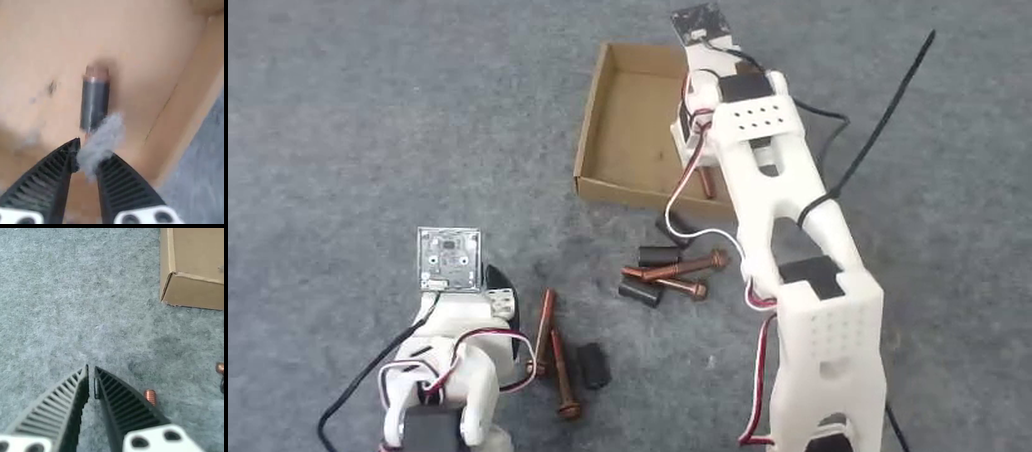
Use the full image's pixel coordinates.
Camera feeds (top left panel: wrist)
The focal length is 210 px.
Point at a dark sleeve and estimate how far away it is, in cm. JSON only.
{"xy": [95, 103], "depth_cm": 14.7}
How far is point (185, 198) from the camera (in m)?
0.17
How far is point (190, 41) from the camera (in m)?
0.15
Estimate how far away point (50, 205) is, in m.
0.08
